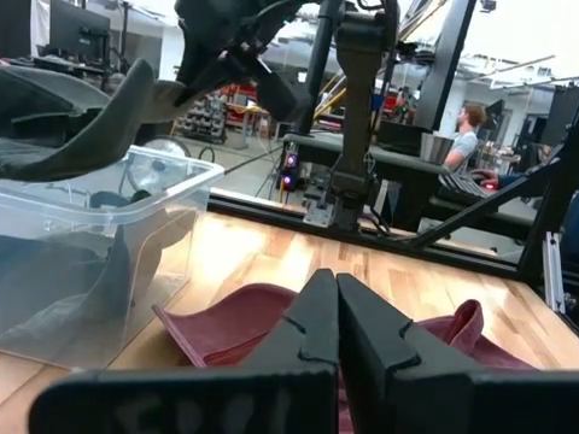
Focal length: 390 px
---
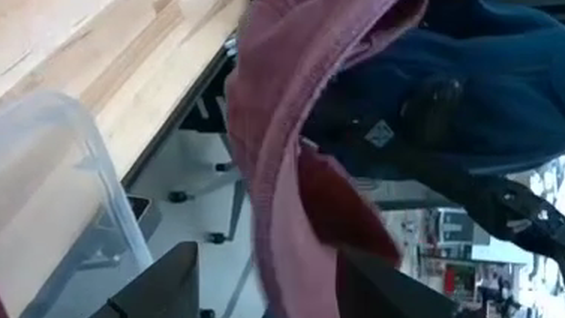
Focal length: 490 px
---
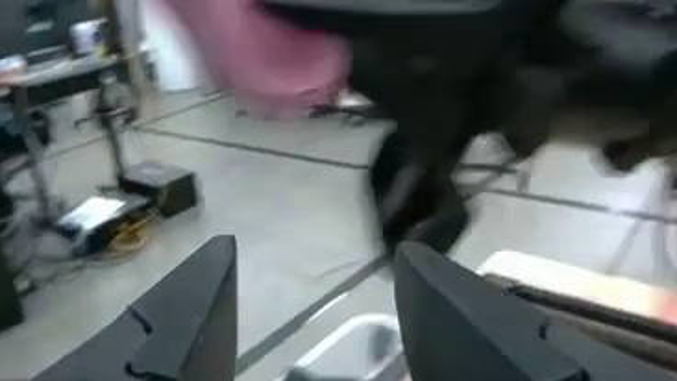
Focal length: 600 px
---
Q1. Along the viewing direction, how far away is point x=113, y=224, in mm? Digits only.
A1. 3121

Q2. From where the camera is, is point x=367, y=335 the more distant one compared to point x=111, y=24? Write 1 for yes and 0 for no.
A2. 0

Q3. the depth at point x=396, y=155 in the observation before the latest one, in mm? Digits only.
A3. 753

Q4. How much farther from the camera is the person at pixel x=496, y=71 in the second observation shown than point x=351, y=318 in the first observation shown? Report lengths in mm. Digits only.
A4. 1105

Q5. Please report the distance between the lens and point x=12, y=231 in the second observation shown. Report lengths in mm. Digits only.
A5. 370

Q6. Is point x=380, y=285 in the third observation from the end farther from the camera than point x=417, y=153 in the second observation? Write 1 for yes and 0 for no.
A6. 0

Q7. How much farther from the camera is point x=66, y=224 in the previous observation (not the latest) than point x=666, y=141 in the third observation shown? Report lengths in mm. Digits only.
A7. 205

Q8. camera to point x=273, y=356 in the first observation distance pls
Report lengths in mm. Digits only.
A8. 62

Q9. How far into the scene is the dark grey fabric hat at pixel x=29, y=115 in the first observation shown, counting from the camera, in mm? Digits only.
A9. 294

